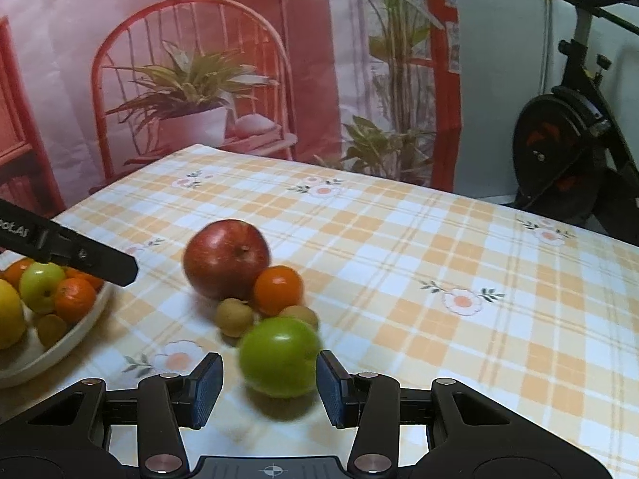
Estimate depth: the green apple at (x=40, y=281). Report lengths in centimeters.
26.0 cm
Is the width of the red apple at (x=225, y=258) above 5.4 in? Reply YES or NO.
NO
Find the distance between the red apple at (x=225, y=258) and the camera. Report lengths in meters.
0.241 m
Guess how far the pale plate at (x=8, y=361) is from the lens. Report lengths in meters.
0.241 m
